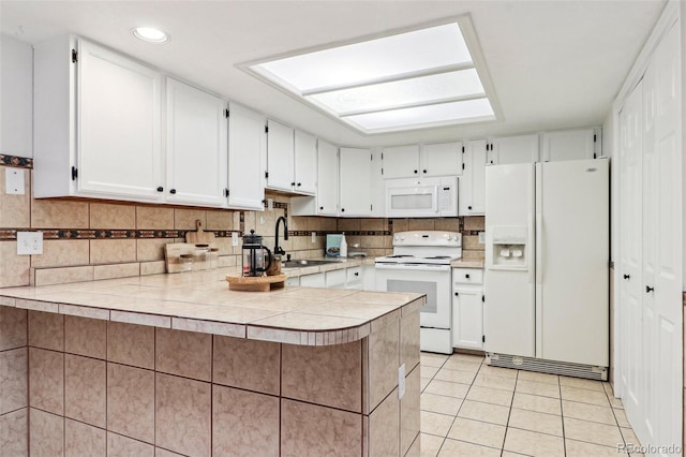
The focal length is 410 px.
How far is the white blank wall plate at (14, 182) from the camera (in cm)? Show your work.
Edge pixels: (14, 168), (14, 195)
True size ≈ 12.9 cm
Size in pixels = 195 - 168 = 27 px
Depth = focal length · true size / size in pixels = 410 · 12.9 / 27 = 195.9 cm
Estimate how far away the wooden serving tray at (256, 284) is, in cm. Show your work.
Edge pixels: (227, 283), (285, 281)
True size ≈ 26.3 cm
Size in pixels = √((285 - 227)² + (283 - 281)²) = 58 px
Depth = focal length · true size / size in pixels = 410 · 26.3 / 58 = 185.9 cm
